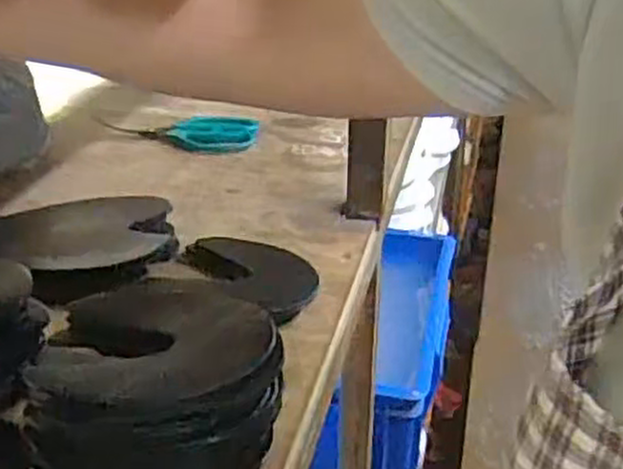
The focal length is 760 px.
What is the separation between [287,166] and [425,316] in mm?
336

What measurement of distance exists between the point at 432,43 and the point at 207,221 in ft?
1.110

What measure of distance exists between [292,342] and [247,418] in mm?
128

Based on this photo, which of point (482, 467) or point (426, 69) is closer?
point (426, 69)

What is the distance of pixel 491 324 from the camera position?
207.8 cm

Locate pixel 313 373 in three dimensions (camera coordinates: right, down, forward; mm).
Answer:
(1, 81, 445)

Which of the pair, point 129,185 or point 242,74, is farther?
point 129,185

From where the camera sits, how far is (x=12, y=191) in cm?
67.0

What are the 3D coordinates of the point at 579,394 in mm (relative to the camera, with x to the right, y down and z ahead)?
(71, 42, 197)

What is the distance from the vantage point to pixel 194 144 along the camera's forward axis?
727 mm

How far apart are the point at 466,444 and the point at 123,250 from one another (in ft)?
5.021

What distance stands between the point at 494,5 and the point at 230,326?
0.629 ft

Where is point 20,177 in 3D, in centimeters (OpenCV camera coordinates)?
(-25.0, -5.0, 67.7)

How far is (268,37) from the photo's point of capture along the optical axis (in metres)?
0.367

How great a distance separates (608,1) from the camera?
0.240 m

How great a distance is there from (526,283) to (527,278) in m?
0.017

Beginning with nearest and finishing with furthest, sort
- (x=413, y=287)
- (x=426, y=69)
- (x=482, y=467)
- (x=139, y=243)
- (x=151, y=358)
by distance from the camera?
(x=426, y=69)
(x=151, y=358)
(x=139, y=243)
(x=413, y=287)
(x=482, y=467)

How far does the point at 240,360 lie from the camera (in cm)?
35.4

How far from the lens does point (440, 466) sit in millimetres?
1839

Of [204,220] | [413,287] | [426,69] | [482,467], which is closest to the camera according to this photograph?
[426,69]

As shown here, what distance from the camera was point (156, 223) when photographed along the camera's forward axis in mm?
566

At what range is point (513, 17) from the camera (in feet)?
0.895

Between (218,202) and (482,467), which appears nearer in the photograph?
(218,202)
